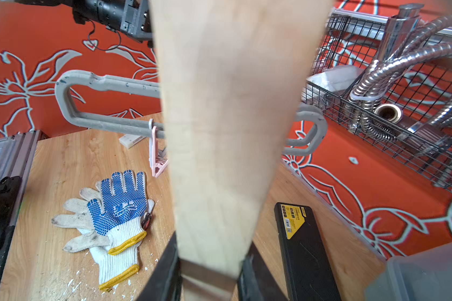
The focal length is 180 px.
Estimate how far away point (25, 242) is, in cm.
38.8
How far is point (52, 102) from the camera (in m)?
0.636
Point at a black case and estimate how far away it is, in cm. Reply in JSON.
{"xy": [309, 276], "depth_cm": 34.7}
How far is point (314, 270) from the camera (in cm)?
35.5
